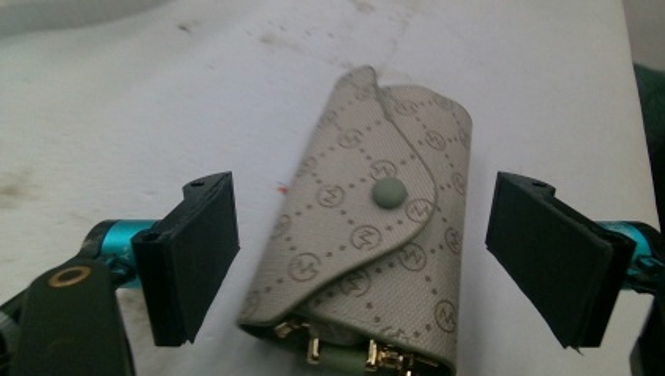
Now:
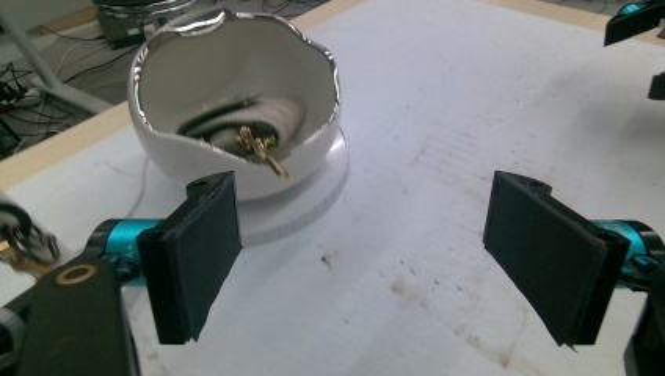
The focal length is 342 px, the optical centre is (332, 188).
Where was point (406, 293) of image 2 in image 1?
[277, 44]
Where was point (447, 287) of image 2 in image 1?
[319, 36]
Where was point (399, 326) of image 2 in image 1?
[271, 66]
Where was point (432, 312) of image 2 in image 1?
[304, 53]
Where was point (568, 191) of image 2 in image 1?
out of view
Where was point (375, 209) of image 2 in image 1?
out of view
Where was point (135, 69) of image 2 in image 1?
out of view
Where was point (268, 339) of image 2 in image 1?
[120, 91]
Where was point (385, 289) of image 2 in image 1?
[254, 43]
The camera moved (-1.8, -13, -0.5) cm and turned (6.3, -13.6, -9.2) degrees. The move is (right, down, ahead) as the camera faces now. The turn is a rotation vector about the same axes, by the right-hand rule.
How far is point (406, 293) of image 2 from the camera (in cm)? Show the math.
In image 1: (277, 44)
Lens distortion: small
Corrected for the turn = (277, 44) rotated by (-6.3, 13.6, 9.2) degrees = (379, 87)
Shift in y = 87 − 293 = -206 px
Pixels from centre = 87 − 188 = -101 px
Depth = (focal length × move down − pixels from centre × move ahead) / shift = (342 × (-13) − (-101) × (-0.5)) / (-206) = (-4446 − 50.5) / (-206) = -4496.5 / (-206) = 21.8 cm
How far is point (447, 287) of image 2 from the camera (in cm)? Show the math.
In image 1: (319, 36)
Lens distortion: small
Corrected for the turn = (319, 36) rotated by (-6.3, 13.6, 9.2) degrees = (421, 82)
Shift in y = 82 − 287 = -205 px
Pixels from centre = 82 − 188 = -106 px
Depth = (focal length × move down − pixels from centre × move ahead) / shift = (342 × (-13) − (-106) × (-0.5)) / (-205) = (-4446 − 53) / (-205) = -4499 / (-205) = 21.9 cm
